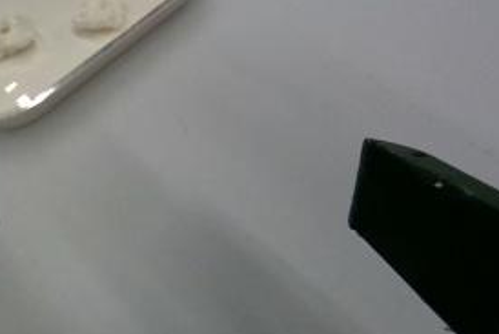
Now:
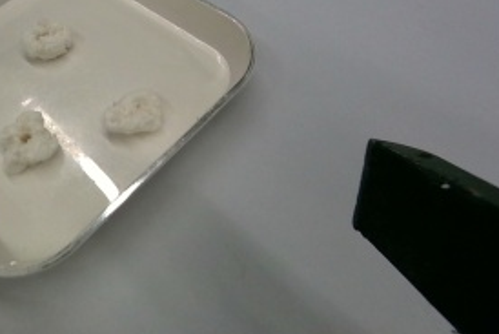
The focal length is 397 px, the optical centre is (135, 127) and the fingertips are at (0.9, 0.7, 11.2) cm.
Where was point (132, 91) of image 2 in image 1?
out of view
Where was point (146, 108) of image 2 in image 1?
[110, 8]
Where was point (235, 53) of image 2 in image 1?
out of view
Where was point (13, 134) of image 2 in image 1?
out of view
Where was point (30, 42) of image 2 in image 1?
out of view
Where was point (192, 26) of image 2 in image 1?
out of view
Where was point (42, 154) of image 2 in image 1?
[18, 41]
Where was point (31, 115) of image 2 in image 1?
[10, 13]
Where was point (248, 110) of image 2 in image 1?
[199, 14]
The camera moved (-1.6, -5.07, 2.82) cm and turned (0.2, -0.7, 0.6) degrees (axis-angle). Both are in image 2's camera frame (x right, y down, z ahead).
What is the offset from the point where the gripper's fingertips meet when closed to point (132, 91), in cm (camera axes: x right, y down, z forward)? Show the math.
Same point in image 1: out of view, so can't triangulate
Depth by eye ≈ 18.4 cm
Right of the camera = (x − centre x) × depth ÷ focal length = (132 − 135) × 18.4 ÷ 397 = -0.1 cm
Down from the camera = (y − centre y) × depth ÷ focal length = (91 − 127) × 18.4 ÷ 397 = -1.7 cm
From the fingertips = (right, down, depth) − fingertips = (-0.1, -1.7, 18.4) − (0.9, 0.7, 11.2) = (-1.0, -2.4, 7.2) cm
Would the fingertips close on that exact spot? no
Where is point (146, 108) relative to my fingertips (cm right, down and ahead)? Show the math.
Same point in image 1: (110, 8)
Lens distortion: small
With the camera's turn undone = (110, 8) rotated by (-0.2, 0.7, -0.6) degrees = (114, 10)
Shift in y = 10 − 108 = -98 px
Pixels from centre = 10 − 127 = -117 px
Depth = (focal length × move down − pixels from centre × move ahead) ÷ shift = (397 × (-5.07) − (-117) × 2.82) ÷ (-98) = (-2012.79 − (-329.94)) ÷ (-98) = -1682.85 ÷ (-98) = 17.2 cm
Right of the camera = (x − centre x) × depth ÷ focal length = (146 − 135) × 17.2 ÷ 397 = 0.5 cm
Down from the camera = (y − centre y) × depth ÷ focal length = (108 − 127) × 17.2 ÷ 397 = -0.8 cm
From the fingertips = (right, down, depth) − fingertips = (0.5, -0.8, 17.2) − (0.9, 0.7, 11.2) = (-0.4, -1.5, 6.0) cm
Would the fingertips close on that exact spot? no
